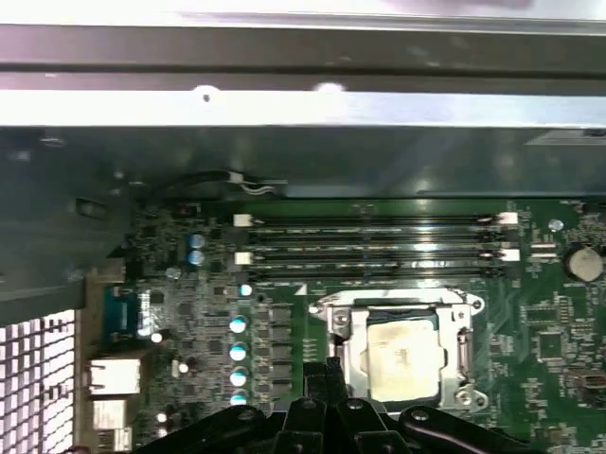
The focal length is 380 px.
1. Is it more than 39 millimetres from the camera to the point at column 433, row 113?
yes
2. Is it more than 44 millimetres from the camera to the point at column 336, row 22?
yes
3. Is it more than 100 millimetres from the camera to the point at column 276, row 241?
yes
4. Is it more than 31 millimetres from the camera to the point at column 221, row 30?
yes
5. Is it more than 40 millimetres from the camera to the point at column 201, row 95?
yes
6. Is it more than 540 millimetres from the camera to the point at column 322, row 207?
no
